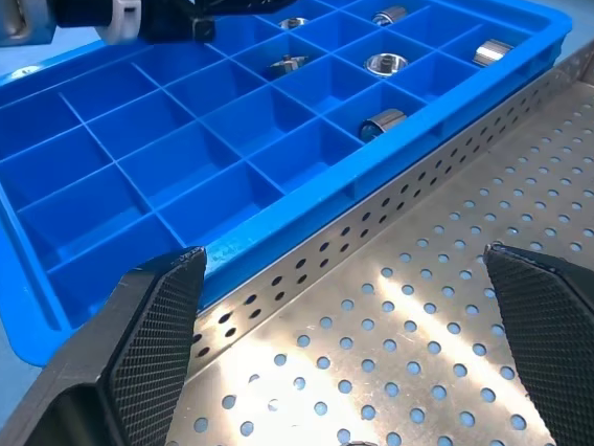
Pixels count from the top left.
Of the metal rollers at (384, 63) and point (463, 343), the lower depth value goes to point (463, 343).
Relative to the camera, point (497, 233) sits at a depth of 0.250 m.
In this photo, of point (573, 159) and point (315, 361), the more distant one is point (573, 159).
